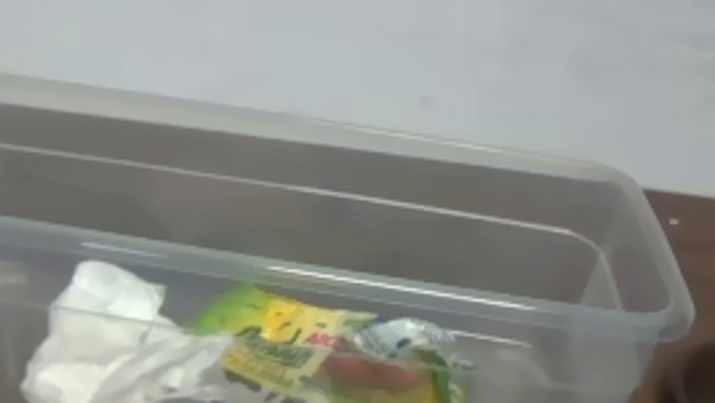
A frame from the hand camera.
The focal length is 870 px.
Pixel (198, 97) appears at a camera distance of 60.1 cm.
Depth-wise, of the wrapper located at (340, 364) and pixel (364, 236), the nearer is the wrapper located at (340, 364).
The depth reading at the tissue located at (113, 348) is 31.0 cm.
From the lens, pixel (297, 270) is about 28.0 cm away.
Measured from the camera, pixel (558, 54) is 57.8 cm away.
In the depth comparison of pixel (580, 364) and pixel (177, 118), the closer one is pixel (580, 364).
